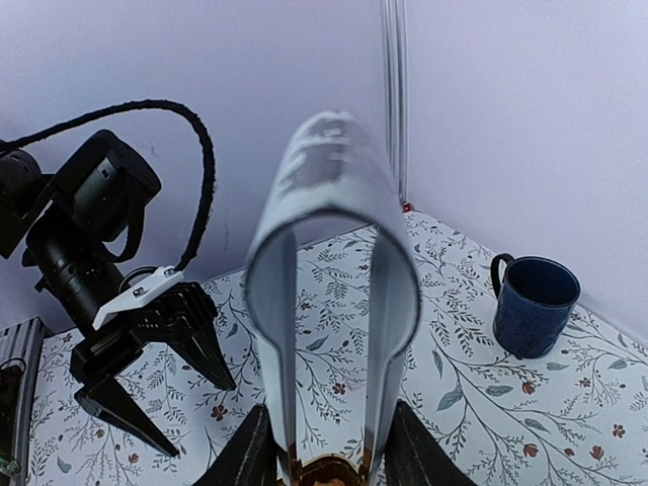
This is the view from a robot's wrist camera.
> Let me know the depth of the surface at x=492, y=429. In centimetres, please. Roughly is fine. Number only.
27
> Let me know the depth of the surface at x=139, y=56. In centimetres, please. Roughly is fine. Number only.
38
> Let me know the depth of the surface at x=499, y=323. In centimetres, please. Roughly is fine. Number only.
35
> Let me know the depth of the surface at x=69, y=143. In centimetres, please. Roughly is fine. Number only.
38
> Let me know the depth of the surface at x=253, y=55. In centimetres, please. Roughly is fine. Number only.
46
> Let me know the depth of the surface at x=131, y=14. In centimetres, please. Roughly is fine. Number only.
35
